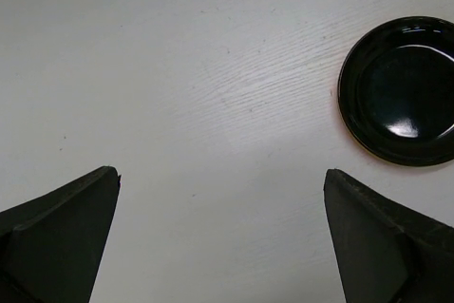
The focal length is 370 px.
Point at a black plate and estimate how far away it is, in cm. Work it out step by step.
Location: (420, 81)
Endpoints: (418, 17), (418, 165)
Span in pixels = 165 - 17 = 148 px
True span ≈ 14.8 cm
Distance = focal length · true span / span in pixels = 370 · 14.8 / 148 = 37.0 cm
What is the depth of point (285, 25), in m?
0.423
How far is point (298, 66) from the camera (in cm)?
41.7
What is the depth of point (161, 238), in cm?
43.0
